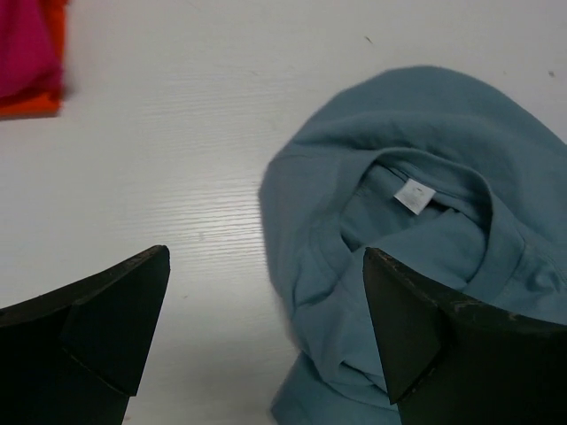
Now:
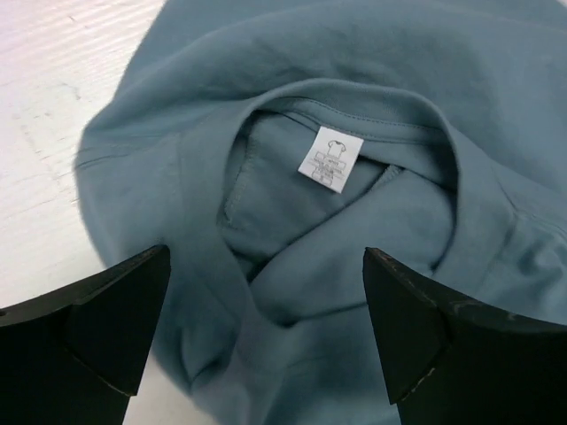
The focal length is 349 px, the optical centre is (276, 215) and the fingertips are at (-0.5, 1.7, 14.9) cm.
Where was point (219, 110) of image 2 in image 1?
[356, 153]
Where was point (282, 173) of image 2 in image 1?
[379, 200]
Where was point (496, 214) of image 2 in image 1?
[513, 243]
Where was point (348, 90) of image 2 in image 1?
[431, 160]
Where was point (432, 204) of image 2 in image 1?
[473, 236]
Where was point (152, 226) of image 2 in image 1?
[305, 206]
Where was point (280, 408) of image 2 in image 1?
[350, 340]
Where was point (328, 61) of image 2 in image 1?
[424, 142]
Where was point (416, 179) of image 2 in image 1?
[465, 219]
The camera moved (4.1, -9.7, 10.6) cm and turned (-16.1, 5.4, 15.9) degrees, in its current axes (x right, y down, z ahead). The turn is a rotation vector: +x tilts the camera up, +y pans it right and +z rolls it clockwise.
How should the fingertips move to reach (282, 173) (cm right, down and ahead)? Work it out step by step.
Same point in image 1: (379, 200)
Lens distortion: small
Without the rotation = (379, 200) rotated by (16.1, -5.4, -15.9) degrees = (327, 76)
Disparity in y = 76 - 173 = -97 px
Pixels from centre = 76 - 215 = -139 px
Depth = (focal length * move down - pixels from centre * move ahead) / disparity = (349 * (-9.7) - (-139) * 10.6) / (-97) = (-3385.3 - (-1473.4)) / (-97) = -1911.9 / (-97) = 19.7 cm
Right of the camera = (x - centre x) * depth / focal length = (282 - 276) * 19.7 / 349 = 0.3 cm
Down from the camera = (y - centre y) * depth / focal length = (173 - 215) * 19.7 / 349 = -2.4 cm
Offset = (right, down, depth) - fingertips = (0.3, -2.4, 19.7) - (-0.5, 1.7, 14.9) = (0.8, -4.1, 4.8) cm
Would the fingertips close on that exact spot? no
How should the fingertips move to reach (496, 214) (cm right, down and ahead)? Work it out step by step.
Same point in image 1: (513, 243)
Lens distortion: small
Without the rotation = (513, 243) rotated by (16.1, -5.4, -15.9) degrees = (462, 85)
Disparity in y = 85 - 214 = -129 px
Pixels from centre = 85 - 215 = -130 px
Depth = (focal length * move down - pixels from centre * move ahead) / disparity = (349 * (-9.7) - (-130) * 10.6) / (-129) = (-3385.3 - (-1378)) / (-129) = -2007.3 / (-129) = 15.6 cm
Right of the camera = (x - centre x) * depth / focal length = (496 - 276) * 15.6 / 349 = 9.8 cm
Down from the camera = (y - centre y) * depth / focal length = (214 - 215) * 15.6 / 349 = 0.0 cm
Offset = (right, down, depth) - fingertips = (9.8, 0.0, 15.6) - (-0.5, 1.7, 14.9) = (10.3, -1.7, 0.7) cm
Would the fingertips close on that exact spot? no
